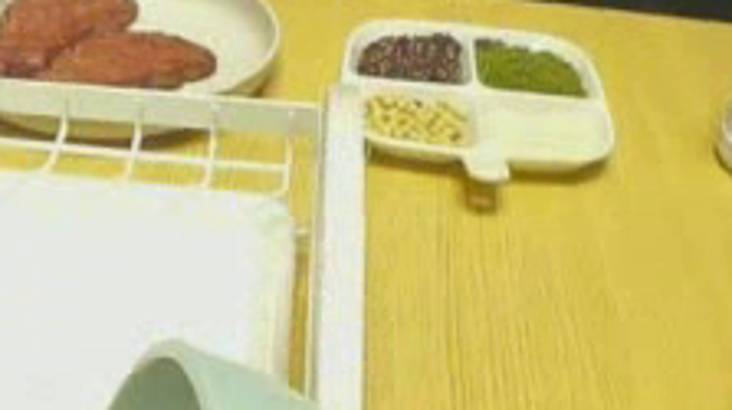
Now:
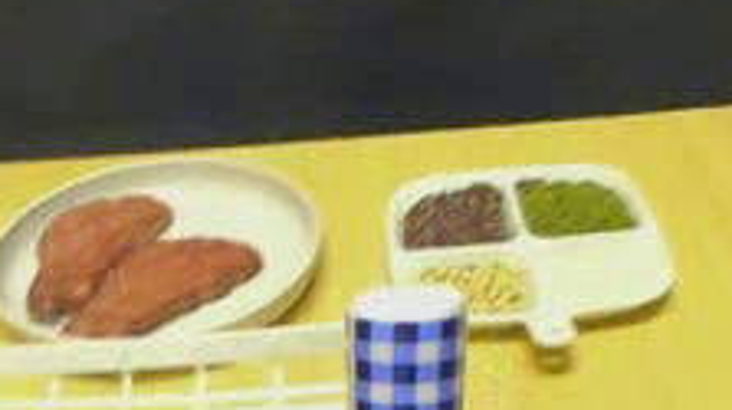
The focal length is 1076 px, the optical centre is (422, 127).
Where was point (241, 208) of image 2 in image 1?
[205, 15]
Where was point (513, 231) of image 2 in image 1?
[466, 78]
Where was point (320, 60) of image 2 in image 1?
out of view
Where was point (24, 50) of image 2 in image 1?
out of view
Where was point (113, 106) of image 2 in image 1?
out of view
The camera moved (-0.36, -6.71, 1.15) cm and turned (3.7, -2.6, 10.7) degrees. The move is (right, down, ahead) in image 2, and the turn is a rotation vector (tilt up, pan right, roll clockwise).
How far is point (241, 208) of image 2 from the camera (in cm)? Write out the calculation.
Same point in image 1: (205, 15)
Lens distortion: too large to triangulate
Depth by eye ~ 66.7 cm
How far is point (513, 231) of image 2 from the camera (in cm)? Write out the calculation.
Same point in image 1: (466, 78)
Lens distortion: too large to triangulate
Depth by eye ~ 62.7 cm
